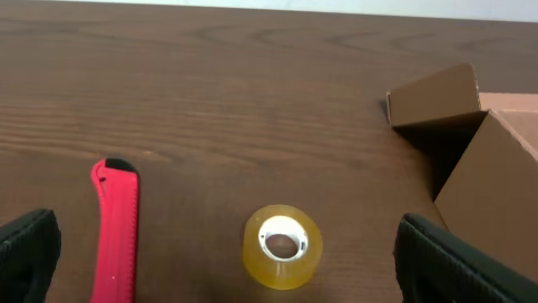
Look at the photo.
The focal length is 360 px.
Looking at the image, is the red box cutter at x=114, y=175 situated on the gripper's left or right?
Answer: left
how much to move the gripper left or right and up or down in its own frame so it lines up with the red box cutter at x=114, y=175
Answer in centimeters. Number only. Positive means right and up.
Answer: -8.8, -10.7
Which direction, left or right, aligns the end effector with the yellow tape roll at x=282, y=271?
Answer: right
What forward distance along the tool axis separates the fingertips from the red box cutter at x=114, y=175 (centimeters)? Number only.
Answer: 16.3
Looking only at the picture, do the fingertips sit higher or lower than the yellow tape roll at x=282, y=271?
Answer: higher
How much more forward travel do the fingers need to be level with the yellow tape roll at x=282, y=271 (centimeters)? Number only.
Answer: 9.2
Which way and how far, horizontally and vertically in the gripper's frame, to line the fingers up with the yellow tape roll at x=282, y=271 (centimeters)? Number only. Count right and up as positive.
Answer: 3.8, -12.9
